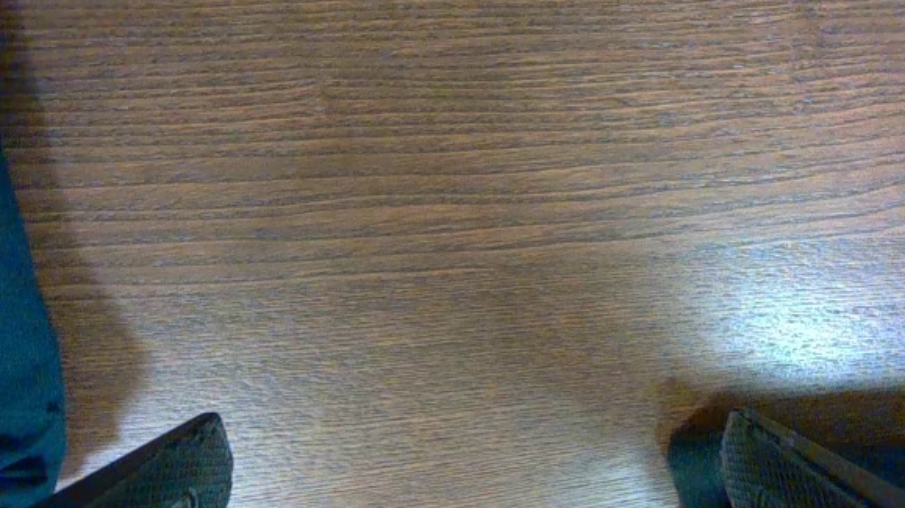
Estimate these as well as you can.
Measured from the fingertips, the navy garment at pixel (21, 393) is 6in away.
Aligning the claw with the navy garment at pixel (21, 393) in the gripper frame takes 5in left and 1in down.
